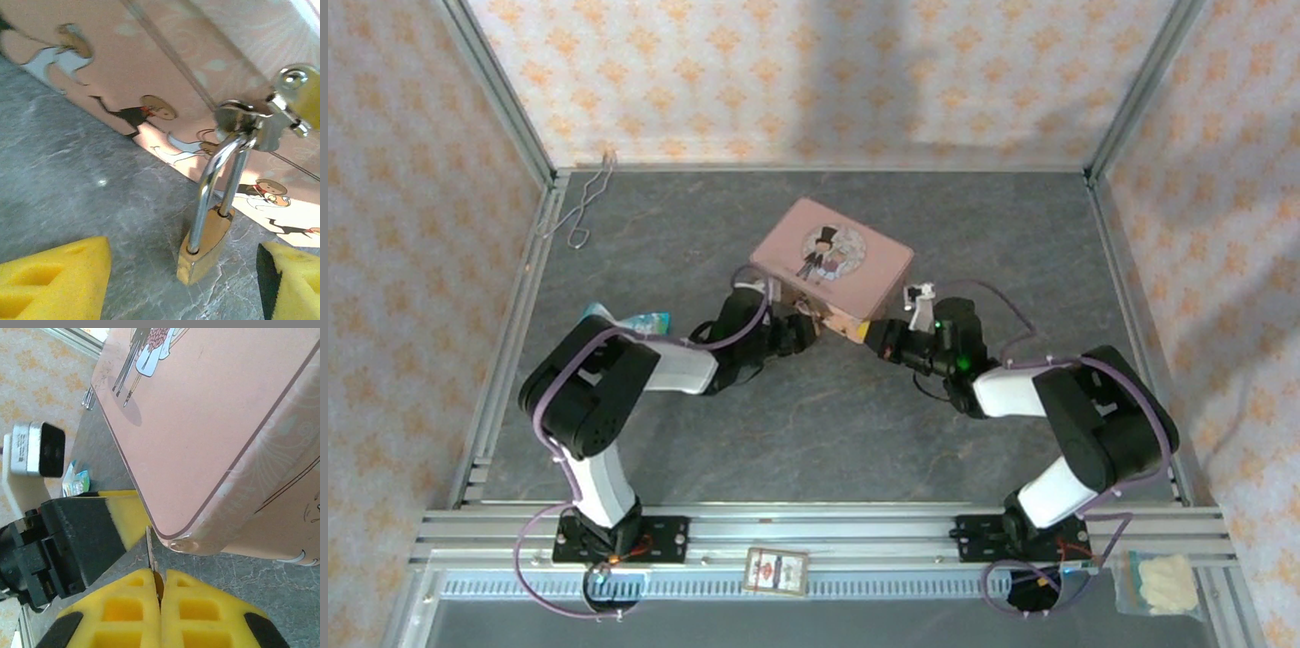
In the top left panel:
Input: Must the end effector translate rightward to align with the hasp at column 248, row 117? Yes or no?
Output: yes
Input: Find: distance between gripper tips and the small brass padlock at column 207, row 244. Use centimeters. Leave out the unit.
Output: 1.3
